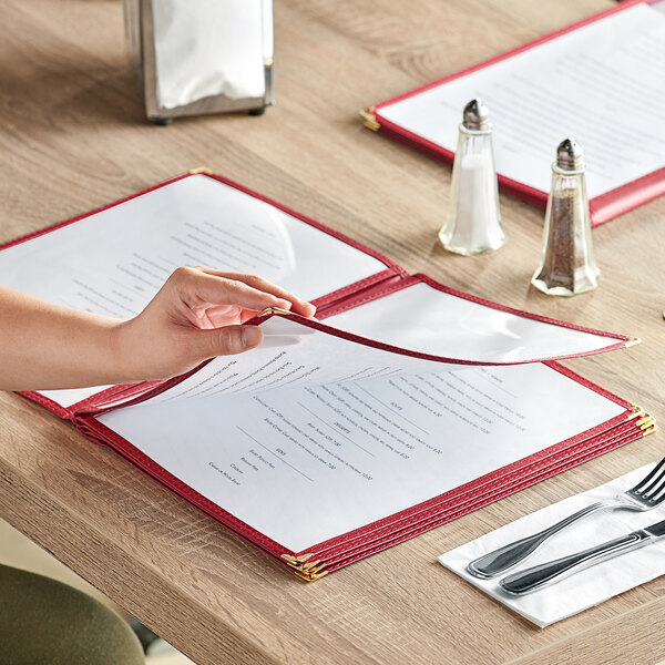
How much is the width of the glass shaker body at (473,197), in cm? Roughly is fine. 3 cm
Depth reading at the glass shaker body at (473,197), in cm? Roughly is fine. 136 cm
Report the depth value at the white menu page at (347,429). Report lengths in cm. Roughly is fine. 120 cm
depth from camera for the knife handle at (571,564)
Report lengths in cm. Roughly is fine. 109 cm
